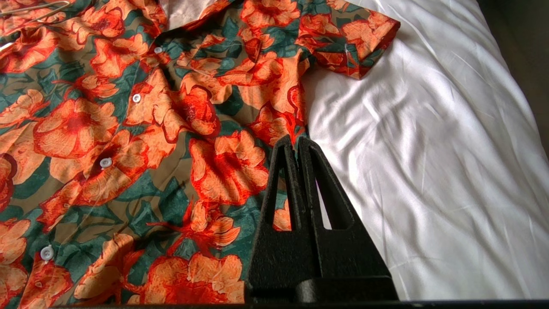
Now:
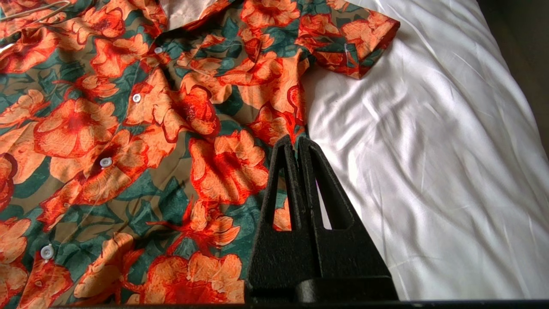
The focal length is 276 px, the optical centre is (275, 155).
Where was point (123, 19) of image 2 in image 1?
[123, 18]
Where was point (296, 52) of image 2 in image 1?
[296, 52]
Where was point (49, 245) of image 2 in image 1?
[48, 246]
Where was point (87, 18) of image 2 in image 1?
[87, 17]
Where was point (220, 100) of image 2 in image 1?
[220, 100]
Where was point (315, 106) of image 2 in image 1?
[315, 107]
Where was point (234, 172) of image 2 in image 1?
[234, 173]
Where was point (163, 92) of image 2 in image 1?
[163, 92]
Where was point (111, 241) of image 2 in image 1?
[111, 242]
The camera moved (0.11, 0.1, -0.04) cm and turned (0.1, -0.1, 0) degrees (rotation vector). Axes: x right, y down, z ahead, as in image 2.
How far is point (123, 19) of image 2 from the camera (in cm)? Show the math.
Same point in image 1: (123, 18)
Lens distortion: small
With the camera's turn undone = (123, 18) rotated by (-0.1, 0.1, 0) degrees = (124, 19)
Shift in x = 124 - 123 = 1 px, too small to triangulate
Depth by eye ≈ 47.3 cm
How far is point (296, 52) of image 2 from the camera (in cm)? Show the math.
Same point in image 1: (296, 52)
Lens distortion: small
With the camera's turn undone = (296, 52) rotated by (-0.1, 0.1, 0) degrees = (296, 53)
Shift in y = 53 - 52 = 1 px, too small to triangulate
Depth by eye ≈ 38.9 cm
